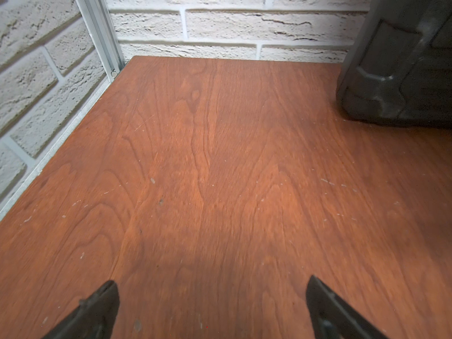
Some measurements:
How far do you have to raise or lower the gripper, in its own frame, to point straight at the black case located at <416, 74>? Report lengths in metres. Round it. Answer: Up: 0.09 metres.
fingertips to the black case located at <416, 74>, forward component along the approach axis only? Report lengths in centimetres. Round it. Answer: 14 centimetres.
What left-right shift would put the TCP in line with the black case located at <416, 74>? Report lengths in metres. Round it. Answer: Right: 0.19 metres.
